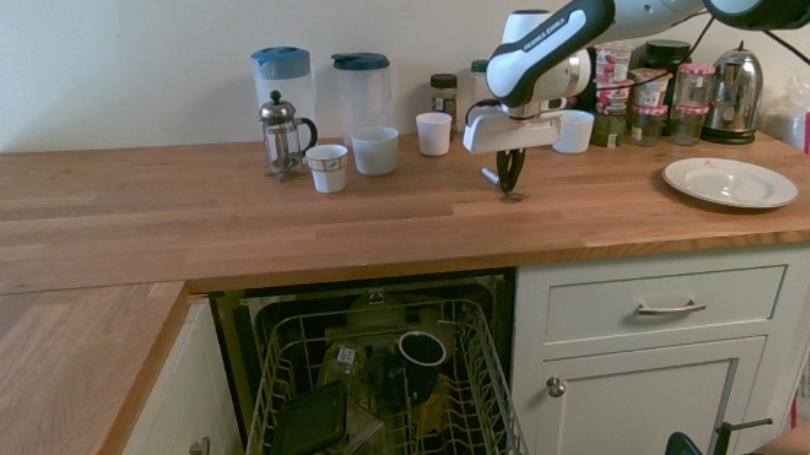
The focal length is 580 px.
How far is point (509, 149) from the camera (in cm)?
109.8
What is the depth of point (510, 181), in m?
1.149
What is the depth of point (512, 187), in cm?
114.7
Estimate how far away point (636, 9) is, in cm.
73.4
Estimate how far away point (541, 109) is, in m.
1.046
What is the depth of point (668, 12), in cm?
72.4
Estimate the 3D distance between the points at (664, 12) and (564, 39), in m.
0.131
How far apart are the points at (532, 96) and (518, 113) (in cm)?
13.7
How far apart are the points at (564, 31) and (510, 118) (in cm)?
27.7
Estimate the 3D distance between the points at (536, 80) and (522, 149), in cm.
26.1
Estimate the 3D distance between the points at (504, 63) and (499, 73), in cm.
1.8
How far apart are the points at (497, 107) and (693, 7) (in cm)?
40.5
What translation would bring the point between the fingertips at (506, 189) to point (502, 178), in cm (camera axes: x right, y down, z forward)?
-1.1, -1.9, -2.8
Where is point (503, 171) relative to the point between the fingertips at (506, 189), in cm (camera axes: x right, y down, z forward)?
-1.0, -3.3, -3.9
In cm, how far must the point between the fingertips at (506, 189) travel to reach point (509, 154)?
8.5
